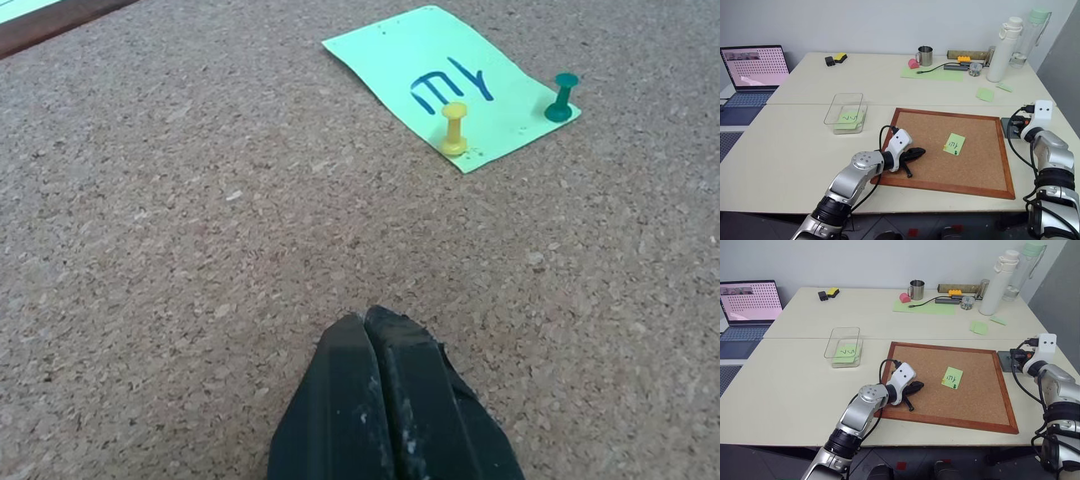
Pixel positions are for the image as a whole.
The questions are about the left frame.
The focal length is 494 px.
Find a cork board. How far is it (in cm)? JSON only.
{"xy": [142, 274], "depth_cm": 11.5}
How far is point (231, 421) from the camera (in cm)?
9.6
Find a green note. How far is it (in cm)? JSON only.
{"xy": [428, 57], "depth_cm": 17.2}
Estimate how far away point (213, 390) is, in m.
0.099
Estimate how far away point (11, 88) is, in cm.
15.7
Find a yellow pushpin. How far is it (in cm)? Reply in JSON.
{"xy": [455, 127], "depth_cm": 13.8}
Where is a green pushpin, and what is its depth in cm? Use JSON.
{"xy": [564, 97], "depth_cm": 15.0}
